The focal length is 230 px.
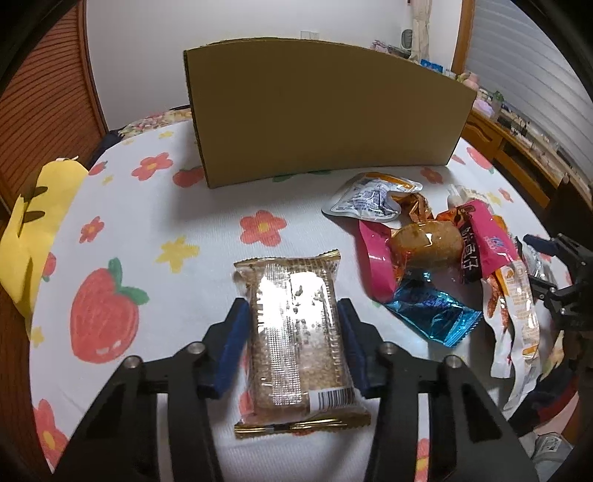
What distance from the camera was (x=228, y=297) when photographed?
0.423 ft

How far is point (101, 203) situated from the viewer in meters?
0.17

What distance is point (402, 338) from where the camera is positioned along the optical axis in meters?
0.12

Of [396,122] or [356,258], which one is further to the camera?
[396,122]

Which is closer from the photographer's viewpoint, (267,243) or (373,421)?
(373,421)

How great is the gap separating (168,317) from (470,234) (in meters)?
0.20

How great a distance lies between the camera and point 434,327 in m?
0.11

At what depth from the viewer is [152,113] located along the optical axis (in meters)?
1.45

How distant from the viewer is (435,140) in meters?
0.21

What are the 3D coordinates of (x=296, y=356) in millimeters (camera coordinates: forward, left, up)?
(93, -1, -49)

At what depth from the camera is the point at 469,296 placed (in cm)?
13.2

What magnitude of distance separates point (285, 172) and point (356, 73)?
10.8 centimetres

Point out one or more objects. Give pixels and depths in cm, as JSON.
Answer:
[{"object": "flowered cloth", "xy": [156, 229], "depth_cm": 15.7}, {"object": "brown bar packet", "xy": [298, 336], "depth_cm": 10.0}]

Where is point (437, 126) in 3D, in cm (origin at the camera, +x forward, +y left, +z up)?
(19.2, -16.0, 13.4)

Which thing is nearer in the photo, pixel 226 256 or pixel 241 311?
pixel 241 311

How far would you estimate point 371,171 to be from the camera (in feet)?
0.69

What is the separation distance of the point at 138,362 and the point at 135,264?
99 millimetres

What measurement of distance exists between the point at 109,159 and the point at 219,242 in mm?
263
